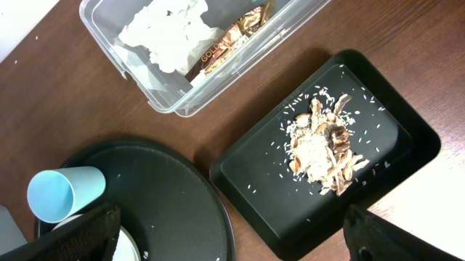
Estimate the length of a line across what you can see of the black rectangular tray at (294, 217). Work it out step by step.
Actual size ≈ 27.7 cm
Edge pixels: (250, 223), (398, 94)
Size in pixels = √((398 - 250)² + (223 - 94)²) = 196 px
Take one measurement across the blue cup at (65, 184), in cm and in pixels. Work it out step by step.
Actual size ≈ 6.9 cm
Edge pixels: (63, 168), (69, 215)
Size in pixels = √((69 - 63)² + (215 - 168)²) = 47 px
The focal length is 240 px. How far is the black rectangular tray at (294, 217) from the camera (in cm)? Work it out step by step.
Distance = focal length · actual size / size in pixels = 240 · 27.7 / 196 = 33.9 cm
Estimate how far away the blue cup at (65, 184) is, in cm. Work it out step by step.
Distance = focal length · actual size / size in pixels = 240 · 6.9 / 47 = 35.2 cm
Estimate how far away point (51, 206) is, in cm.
35.0
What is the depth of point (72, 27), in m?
0.418
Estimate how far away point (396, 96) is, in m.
0.310
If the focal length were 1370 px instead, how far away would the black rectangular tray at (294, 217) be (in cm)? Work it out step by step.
Distance = focal length · actual size / size in pixels = 1370 · 27.7 / 196 = 193.6 cm
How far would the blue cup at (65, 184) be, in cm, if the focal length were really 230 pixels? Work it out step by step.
Distance = focal length · actual size / size in pixels = 230 · 6.9 / 47 = 33.8 cm
